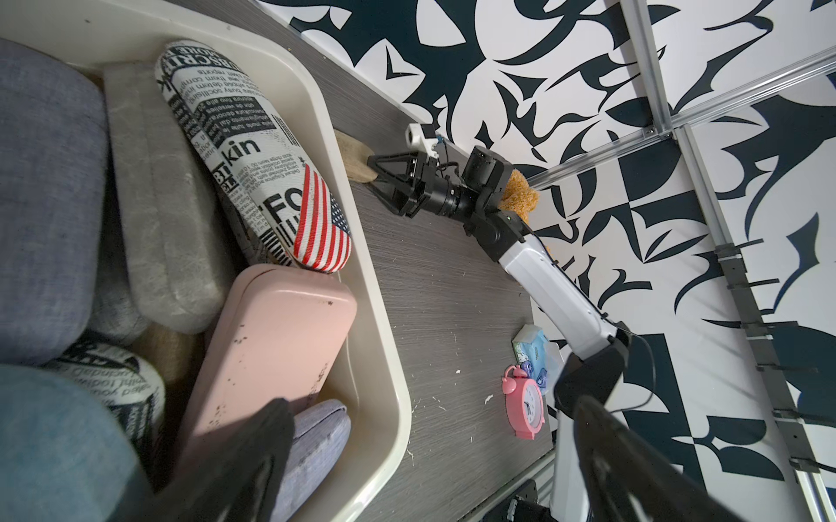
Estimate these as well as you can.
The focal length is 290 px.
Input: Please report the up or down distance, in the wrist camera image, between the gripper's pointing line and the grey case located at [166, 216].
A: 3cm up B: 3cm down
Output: A: 3cm up
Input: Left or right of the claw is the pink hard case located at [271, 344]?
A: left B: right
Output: A: left
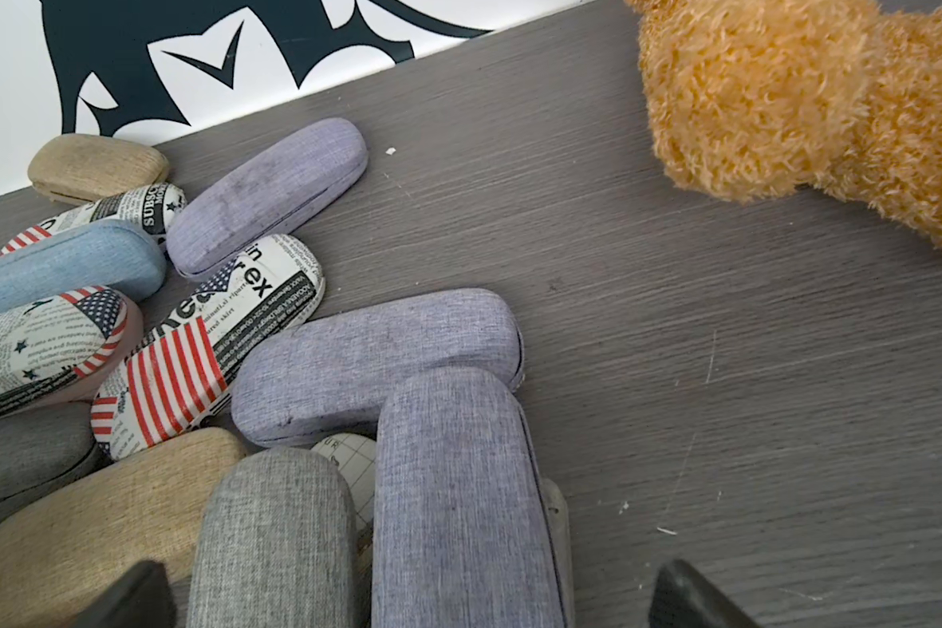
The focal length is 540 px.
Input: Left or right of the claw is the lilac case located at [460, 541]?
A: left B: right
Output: B: right
